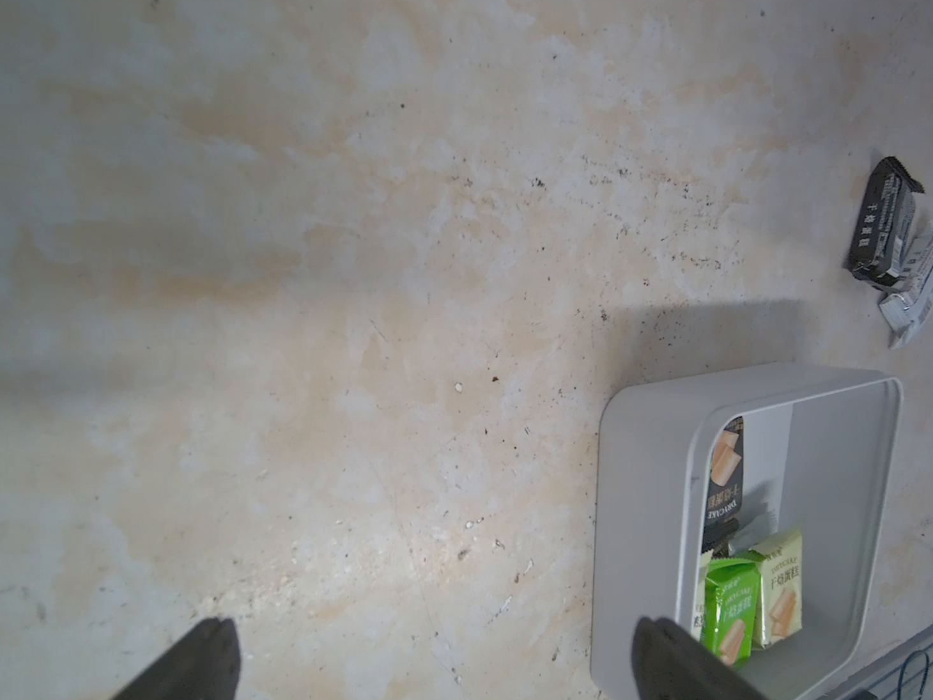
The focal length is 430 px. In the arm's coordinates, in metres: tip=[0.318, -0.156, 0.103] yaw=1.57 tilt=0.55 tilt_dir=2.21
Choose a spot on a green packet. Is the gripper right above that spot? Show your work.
Green packet: pixel (734, 579)
Where the gripper would land: (318, 475)
Offset right in the image ≈ 0.232 m
Offset up in the image ≈ -0.087 m
Image right, in the arm's axes = (cos(yaw), sin(yaw)) = (cos(1.57), sin(1.57)) = (0.001, 1.000)
Image up, in the arm's axes = (-sin(yaw), cos(yaw)) = (-1.000, 0.001)
Move = offset right × image right + offset up × image up = 0.232 × (0.001, 1.000) + (-0.087) × (-1.000, 0.001) = (0.087, 0.232) m
Target = tip + move = (0.318, -0.156) + (0.087, 0.232) = (0.405, 0.076) m
Distance to move = √(0.087² + 0.232²) = 0.248 m
Lined up (within 0.02 m)? 0.248 ≥ 0.02, so no
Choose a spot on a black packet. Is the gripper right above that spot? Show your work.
Black packet: pixel (887, 209)
Where the gripper would land: (318, 475)
Offset right in the image ≈ 0.398 m
Offset up in the image ≈ 0.123 m
Image right, in the arm's axes = (cos(yaw), sin(yaw)) = (cos(1.57), sin(1.57)) = (0.001, 1.000)
Image up, in the arm's axes = (-sin(yaw), cos(yaw)) = (-1.000, 0.001)
Move = offset right × image right + offset up × image up = 0.398 × (0.001, 1.000) + 0.123 × (-1.000, 0.001) = (-0.123, 0.398) m
Target = tip + move = (0.318, -0.156) + (-0.123, 0.398) = (0.195, 0.242) m
Distance to move = √((-0.123)² + 0.398²) = 0.417 m
Lined up (within 0.02 m)? 0.417 ≥ 0.02, so no
